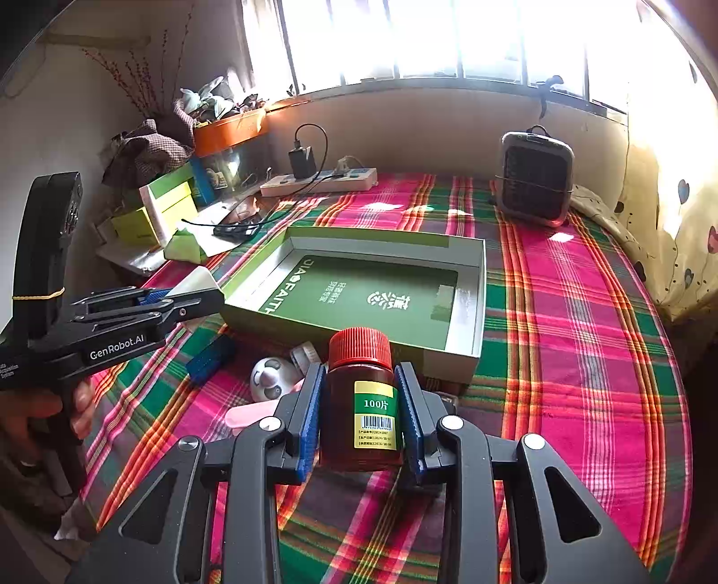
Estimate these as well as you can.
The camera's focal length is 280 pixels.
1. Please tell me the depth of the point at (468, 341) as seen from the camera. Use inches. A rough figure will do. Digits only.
8
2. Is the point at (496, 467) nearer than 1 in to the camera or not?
no
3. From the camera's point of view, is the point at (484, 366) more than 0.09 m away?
yes
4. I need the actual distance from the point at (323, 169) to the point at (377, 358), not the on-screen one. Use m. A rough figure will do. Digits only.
0.69
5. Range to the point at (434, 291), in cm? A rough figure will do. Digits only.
26
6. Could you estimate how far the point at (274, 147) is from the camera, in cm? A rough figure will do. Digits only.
69
